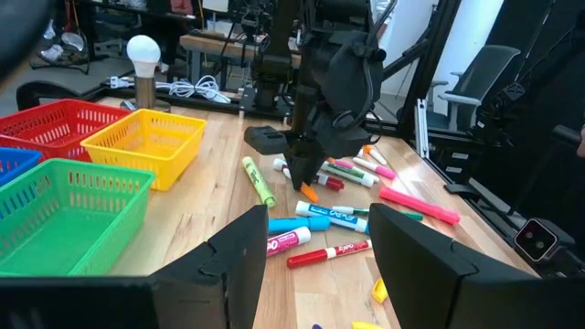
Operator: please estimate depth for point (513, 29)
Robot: 88.4 inches
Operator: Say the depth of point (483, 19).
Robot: 113.9 inches
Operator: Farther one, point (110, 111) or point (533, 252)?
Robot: Point (110, 111)
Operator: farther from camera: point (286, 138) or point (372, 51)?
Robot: Point (286, 138)
